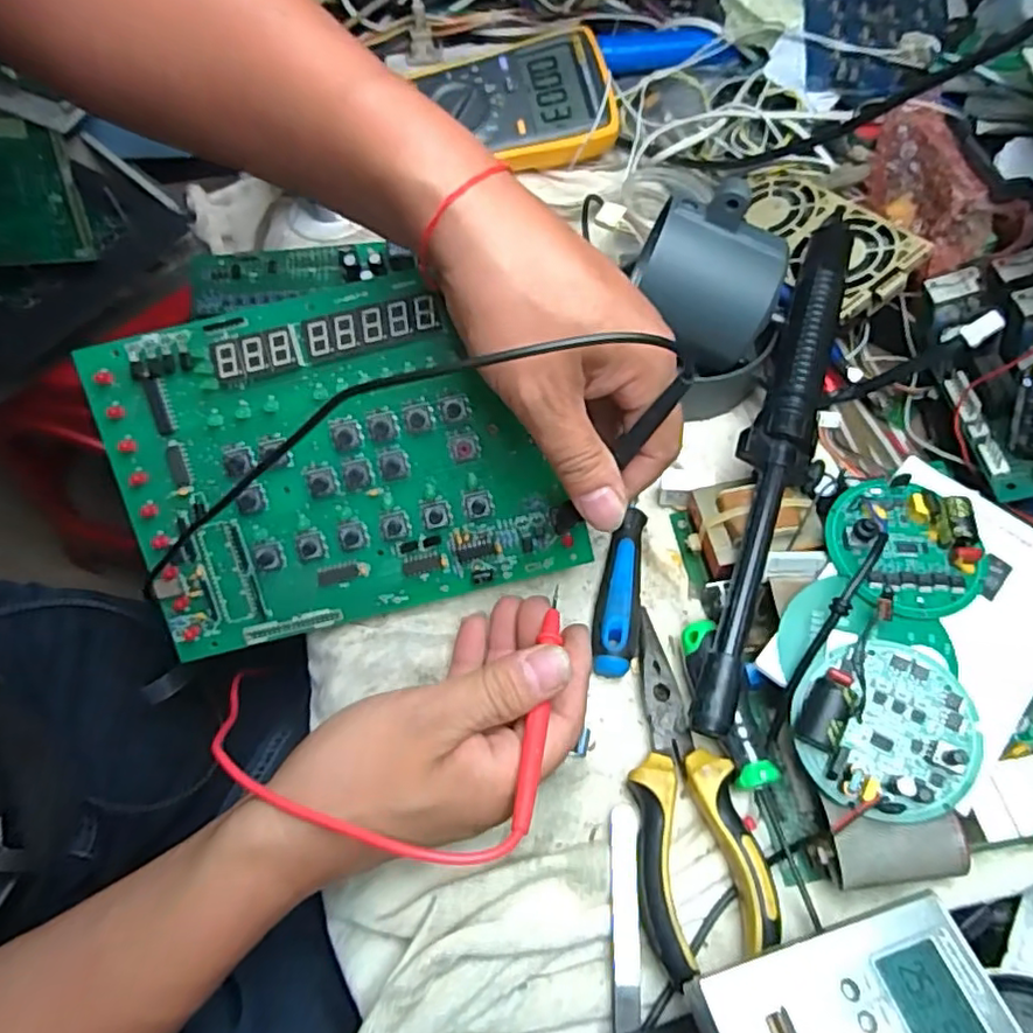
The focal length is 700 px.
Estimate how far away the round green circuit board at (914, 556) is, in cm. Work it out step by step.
Edge pixels: (825, 547), (984, 548)
Actual size across the line of sight: about 7.4 cm
Size in the image = sqrt((984 - 825)^2 + (548 - 547)^2) = 159 px
Distance = focal length * actual size / size in the image = 700 * 7.4 / 159 = 32.6 cm
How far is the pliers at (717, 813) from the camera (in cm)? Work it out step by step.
Edge pixels: (641, 612), (757, 954)
Actual size across the line of sight: about 16.2 cm
Size in the image = sqrt((757 - 641)^2 + (954 - 612)^2) = 361 px
Distance = focal length * actual size / size in the image = 700 * 16.2 / 361 = 31.4 cm
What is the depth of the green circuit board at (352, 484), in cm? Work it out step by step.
Edge pixels: (130, 526), (524, 429)
Actual size across the line of sight: about 19.8 cm
Size in the image = sqrt((524 - 130)^2 + (526 - 429)^2) = 406 px
Distance = focal length * actual size / size in the image = 700 * 19.8 / 406 = 34.1 cm
